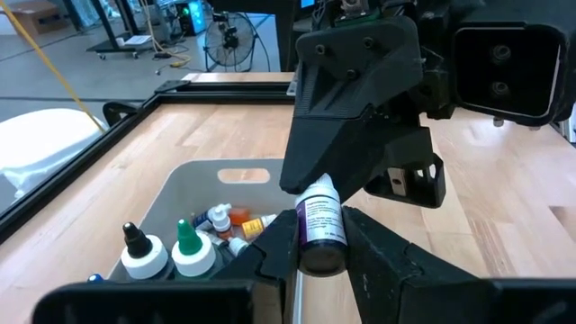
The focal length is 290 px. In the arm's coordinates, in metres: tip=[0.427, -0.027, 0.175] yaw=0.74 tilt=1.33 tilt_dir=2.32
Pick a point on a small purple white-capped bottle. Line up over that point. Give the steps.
Small purple white-capped bottle: pixel (321, 226)
Spot straight below the gripper: (317, 215)
Offset right in the picture ≈ 0.001 m
Offset up in the picture ≈ -0.011 m
Picture right, in the arm's axes = (cos(yaw), sin(yaw)) = (cos(0.74), sin(0.74)) = (0.738, 0.674)
Picture up, in the arm's axes = (-sin(yaw), cos(yaw)) = (-0.674, 0.738)
Move = offset right · picture right + offset up · picture up = 0.001 · (0.738, 0.674) + (-0.011) · (-0.674, 0.738) = (0.008, -0.007) m
Goal = tip + move = (0.427, -0.027) + (0.008, -0.007) = (0.435, -0.034) m
Length of the move = √(0.008² + (-0.007)²) = 0.011 m
Lined up already (within 0.02 m)? 0.011 < 0.02, so yes
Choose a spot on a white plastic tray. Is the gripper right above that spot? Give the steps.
White plastic tray: pixel (193, 184)
Spot straight below the gripper: (317, 215)
Offset right in the picture ≈ -0.120 m
Offset up in the picture ≈ 0.175 m
Picture right, in the arm's axes = (cos(yaw), sin(yaw)) = (cos(0.74), sin(0.74)) = (0.738, 0.674)
Picture up, in the arm's axes = (-sin(yaw), cos(yaw)) = (-0.674, 0.738)
Move = offset right · picture right + offset up · picture up = -0.120 · (0.738, 0.674) + 0.175 · (-0.674, 0.738) = (-0.207, 0.048) m
Goal = tip + move = (0.427, -0.027) + (-0.207, 0.048) = (0.220, 0.021) m
Length of the move = √((-0.207)² + 0.048²) = 0.212 m
Lined up (within 0.02 m)? 0.212 ≥ 0.02, so no
